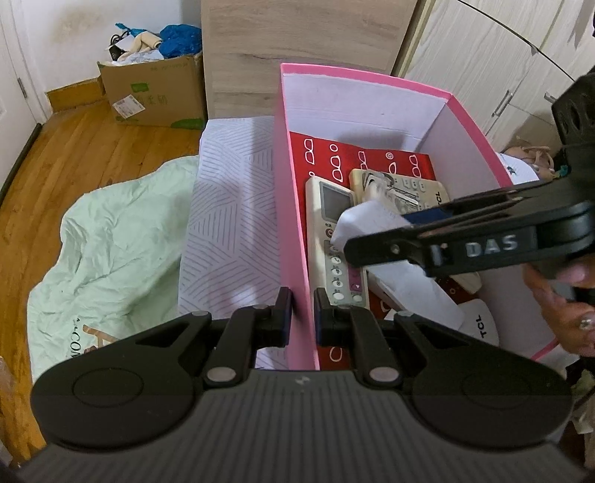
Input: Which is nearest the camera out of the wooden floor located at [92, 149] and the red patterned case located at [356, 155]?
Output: The red patterned case
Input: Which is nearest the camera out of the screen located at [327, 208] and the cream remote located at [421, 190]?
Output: The screen
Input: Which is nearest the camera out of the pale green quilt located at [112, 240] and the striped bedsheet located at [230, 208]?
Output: The striped bedsheet
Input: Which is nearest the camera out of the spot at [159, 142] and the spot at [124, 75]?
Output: The spot at [124, 75]
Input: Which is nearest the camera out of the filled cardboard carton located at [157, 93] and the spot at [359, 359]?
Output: The spot at [359, 359]
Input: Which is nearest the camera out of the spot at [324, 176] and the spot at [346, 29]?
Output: The spot at [324, 176]
